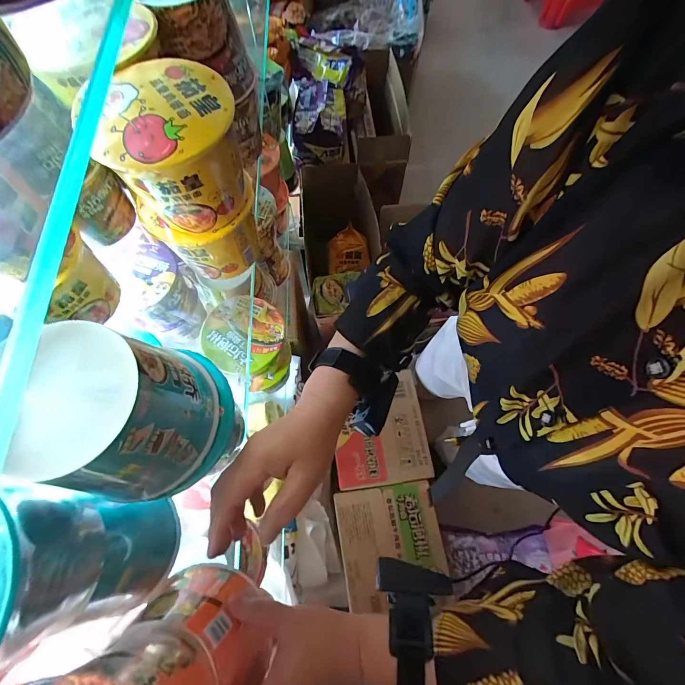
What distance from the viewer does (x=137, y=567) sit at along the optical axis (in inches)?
13.96

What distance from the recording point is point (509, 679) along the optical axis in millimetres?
253

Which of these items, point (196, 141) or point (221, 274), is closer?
point (196, 141)

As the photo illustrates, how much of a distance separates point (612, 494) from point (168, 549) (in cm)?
41.6

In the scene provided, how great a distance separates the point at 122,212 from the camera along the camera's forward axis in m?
0.502

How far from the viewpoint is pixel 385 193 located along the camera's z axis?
42.67 inches

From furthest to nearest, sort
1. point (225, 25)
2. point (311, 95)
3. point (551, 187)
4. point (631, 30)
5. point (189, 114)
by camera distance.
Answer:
point (311, 95) > point (225, 25) > point (189, 114) > point (551, 187) > point (631, 30)

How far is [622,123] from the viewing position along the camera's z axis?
0.168 meters

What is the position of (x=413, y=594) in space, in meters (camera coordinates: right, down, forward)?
(0.068, 0.239, 0.331)

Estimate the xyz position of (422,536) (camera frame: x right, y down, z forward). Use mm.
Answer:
(179, 432, 779)

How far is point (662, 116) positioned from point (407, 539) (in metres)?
0.819

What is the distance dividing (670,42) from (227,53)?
1.484ft

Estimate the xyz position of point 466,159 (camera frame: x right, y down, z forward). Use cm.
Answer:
(10.8, -15.9, 30.3)

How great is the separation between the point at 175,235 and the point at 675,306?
444 millimetres

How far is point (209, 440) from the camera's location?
1.019 ft

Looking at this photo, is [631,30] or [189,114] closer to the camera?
[631,30]

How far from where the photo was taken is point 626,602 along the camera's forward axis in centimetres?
26.4

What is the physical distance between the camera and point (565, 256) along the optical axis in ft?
0.718

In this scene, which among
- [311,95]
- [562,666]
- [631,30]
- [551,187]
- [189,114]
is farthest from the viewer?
[311,95]

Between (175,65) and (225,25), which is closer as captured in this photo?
(175,65)

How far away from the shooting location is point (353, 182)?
102.7 centimetres

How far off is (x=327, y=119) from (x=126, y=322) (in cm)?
76.2

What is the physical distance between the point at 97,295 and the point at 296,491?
1.153 feet
